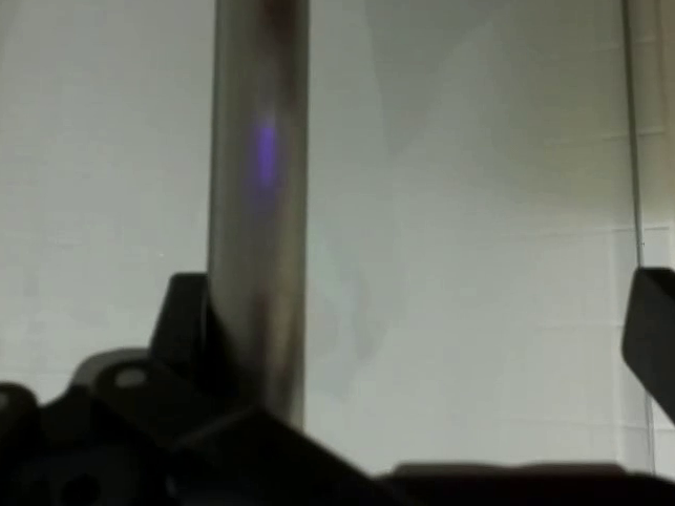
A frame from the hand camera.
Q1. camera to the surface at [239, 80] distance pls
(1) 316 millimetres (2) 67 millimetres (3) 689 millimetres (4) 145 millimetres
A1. 4

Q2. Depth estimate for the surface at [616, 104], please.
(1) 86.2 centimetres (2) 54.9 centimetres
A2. 1

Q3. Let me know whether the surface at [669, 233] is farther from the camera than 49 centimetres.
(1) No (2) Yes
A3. 2

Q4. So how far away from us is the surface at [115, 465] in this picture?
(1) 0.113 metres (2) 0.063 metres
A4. 1

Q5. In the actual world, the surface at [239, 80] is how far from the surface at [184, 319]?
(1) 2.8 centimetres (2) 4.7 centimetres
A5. 2

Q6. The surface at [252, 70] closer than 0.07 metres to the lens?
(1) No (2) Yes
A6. 1

